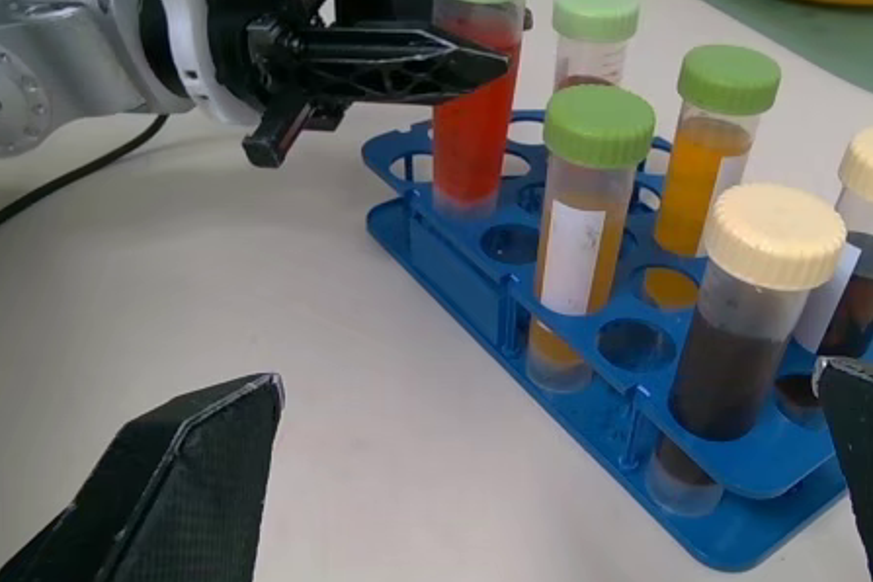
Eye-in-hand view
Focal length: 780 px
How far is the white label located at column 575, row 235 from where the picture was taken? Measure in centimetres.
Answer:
Approx. 25.8 cm
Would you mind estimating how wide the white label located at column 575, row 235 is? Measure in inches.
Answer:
Approx. 0.7 in
